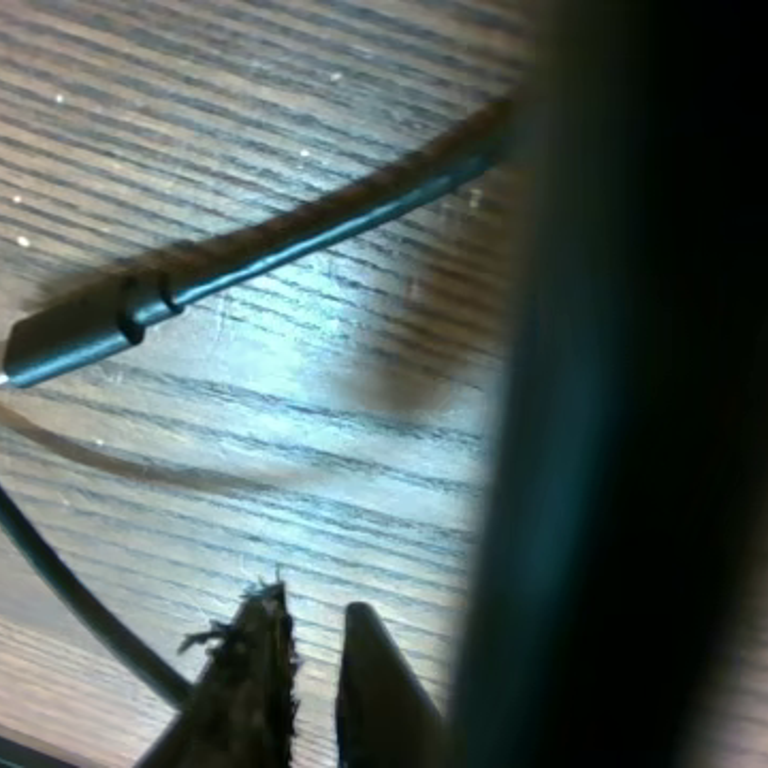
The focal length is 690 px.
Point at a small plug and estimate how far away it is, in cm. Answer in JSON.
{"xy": [97, 323], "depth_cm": 10.8}
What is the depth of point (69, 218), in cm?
10.1
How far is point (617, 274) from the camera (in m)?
0.086
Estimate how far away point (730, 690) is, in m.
0.127
